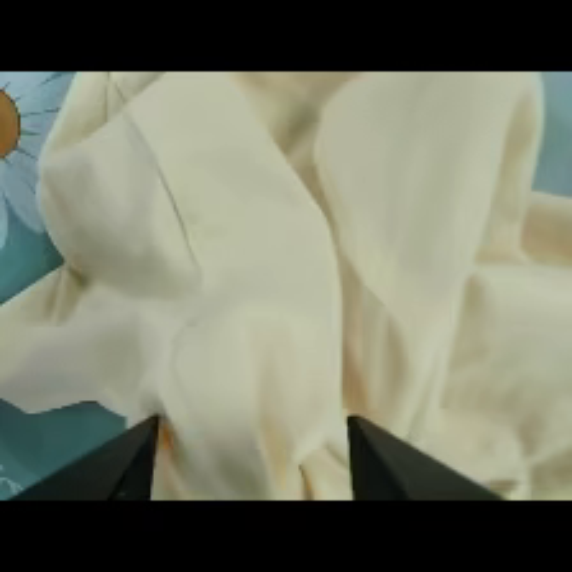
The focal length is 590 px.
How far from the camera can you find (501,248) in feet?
0.898

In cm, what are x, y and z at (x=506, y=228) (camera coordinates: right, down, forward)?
(12.0, -4.2, 27.2)

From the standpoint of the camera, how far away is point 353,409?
0.870 feet

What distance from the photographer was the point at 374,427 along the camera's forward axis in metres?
0.184

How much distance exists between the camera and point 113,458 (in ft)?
0.512

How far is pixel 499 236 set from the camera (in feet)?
0.894

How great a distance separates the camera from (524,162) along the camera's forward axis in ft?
0.875

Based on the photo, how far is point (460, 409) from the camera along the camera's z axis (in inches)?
10.89

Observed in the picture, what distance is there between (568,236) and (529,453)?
4.04 inches

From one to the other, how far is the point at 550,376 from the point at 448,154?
11.3 centimetres

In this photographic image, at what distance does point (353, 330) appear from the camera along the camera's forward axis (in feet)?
0.844

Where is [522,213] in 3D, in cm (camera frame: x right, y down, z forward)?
(12.6, -4.8, 27.0)

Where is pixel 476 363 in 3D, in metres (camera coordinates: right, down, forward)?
(0.106, 0.021, 0.272)

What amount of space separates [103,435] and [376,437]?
0.511 feet

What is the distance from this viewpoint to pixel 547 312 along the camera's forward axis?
0.876 feet

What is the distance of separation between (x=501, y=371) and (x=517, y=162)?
3.78 inches
